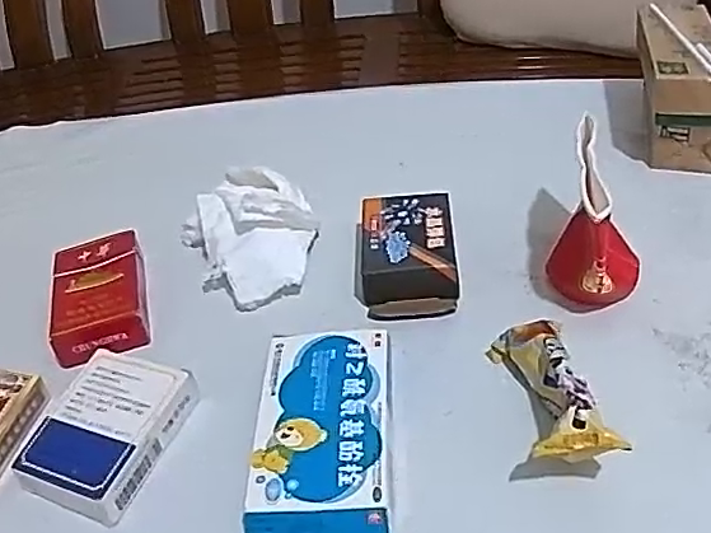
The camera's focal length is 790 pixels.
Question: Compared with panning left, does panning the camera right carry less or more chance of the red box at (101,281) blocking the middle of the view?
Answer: less

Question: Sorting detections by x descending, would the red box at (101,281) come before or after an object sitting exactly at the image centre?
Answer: after

